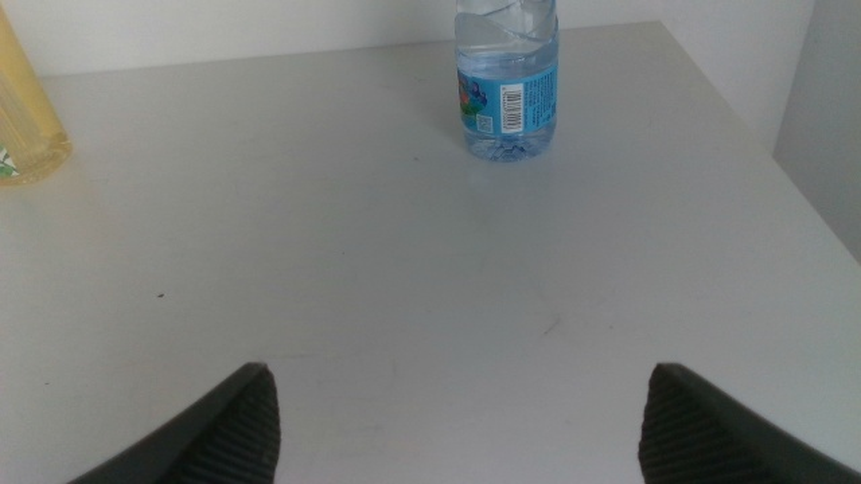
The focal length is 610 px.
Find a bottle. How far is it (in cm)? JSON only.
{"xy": [506, 28], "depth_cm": 36.1}
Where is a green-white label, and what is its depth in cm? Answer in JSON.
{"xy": [7, 166], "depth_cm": 45.6}
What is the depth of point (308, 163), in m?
0.447
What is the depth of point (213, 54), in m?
0.621
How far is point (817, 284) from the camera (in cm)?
30.1
